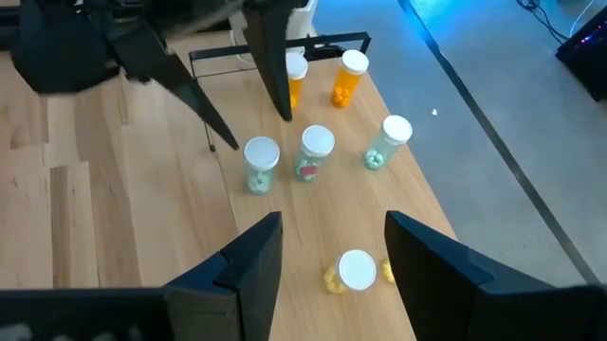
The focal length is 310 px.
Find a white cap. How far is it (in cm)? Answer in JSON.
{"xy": [262, 152], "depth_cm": 23.3}
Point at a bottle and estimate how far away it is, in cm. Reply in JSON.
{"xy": [393, 137], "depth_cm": 26.5}
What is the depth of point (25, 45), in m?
0.146
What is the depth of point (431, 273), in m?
0.074
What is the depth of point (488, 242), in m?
1.437
